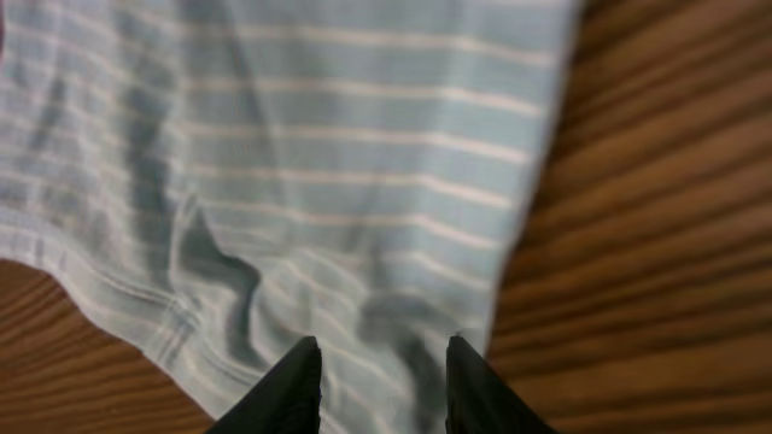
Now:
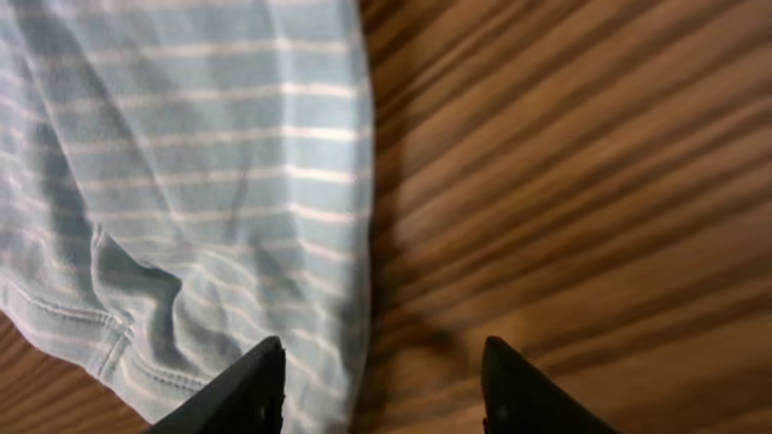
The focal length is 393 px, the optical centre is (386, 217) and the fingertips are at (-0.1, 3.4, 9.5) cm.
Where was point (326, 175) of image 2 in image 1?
[474, 194]
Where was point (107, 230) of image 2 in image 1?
[207, 217]
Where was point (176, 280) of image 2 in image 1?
[255, 272]
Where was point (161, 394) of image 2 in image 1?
[230, 391]
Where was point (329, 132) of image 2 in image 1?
[493, 148]
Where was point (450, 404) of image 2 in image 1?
out of view
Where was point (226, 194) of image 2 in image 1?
[353, 198]
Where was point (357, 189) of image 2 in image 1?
[509, 216]
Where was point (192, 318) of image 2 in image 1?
[274, 317]
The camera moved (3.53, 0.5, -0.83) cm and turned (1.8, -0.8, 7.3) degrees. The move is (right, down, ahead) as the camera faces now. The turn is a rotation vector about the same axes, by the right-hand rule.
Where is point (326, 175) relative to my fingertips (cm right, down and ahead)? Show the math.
Match in image 1: (474, 194)
Lens distortion: small
Corrected for the turn = (474, 194) rotated by (-1.8, 0.8, -7.3) degrees = (477, 195)
Shift in x = 477 - 326 = 151 px
Pixels from centre = 477 - 386 = 91 px
Depth = (focal length × move right - pixels from centre × move ahead) / shift = (393 × 3.53 - 91 × (-0.83)) / 151 = (1387.29 - (-75.53)) / 151 = 1462.82 / 151 = 9.7 cm
Right of the camera = (x - centre x) × depth / focal length = (326 - 386) × 9.7 / 393 = -1.5 cm
Down from the camera = (y - centre y) × depth / focal length = (175 - 217) × 9.7 / 393 = -1.0 cm
From the fingertips = (right, down, depth) - fingertips = (-1.5, -1.0, 9.7) - (-0.1, 3.4, 9.5) = (-1.4, -4.4, 0.2) cm
Is that point where the fingertips would close? no
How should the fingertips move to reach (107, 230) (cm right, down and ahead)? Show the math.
Match in image 1: (207, 217)
Lens distortion: small
Corrected for the turn = (207, 217) rotated by (-1.8, 0.8, -7.3) degrees = (216, 252)
Shift in x = 216 - 107 = 109 px
Pixels from centre = 216 - 386 = -170 px
Depth = (focal length × move right - pixels from centre × move ahead) / shift = (393 × 3.53 - (-170) × (-0.83)) / 109 = (1387.29 - 141.1) / 109 = 1246.19 / 109 = 11.4 cm
Right of the camera = (x - centre x) × depth / focal length = (107 - 386) × 11.4 / 393 = -8.1 cm
Down from the camera = (y - centre y) × depth / focal length = (230 - 217) × 11.4 / 393 = 0.4 cm
From the fingertips = (right, down, depth) - fingertips = (-8.1, 0.4, 11.4) - (-0.1, 3.4, 9.5) = (-8.0, -3.0, 1.9) cm
Is that point where the fingertips would close? no
